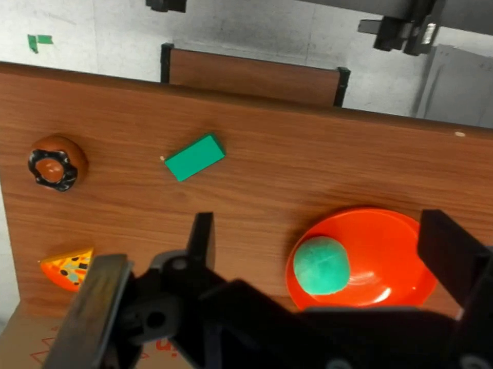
How wide is the green block at (203, 152), so I know how far to open the claw? Reply in plain English.
I'd say 29 mm.

I'd like to know the distance between the orange plate at (391, 281) and the orange pizza-slice toy at (64, 267). Reply in plain English.
Around 411 mm.

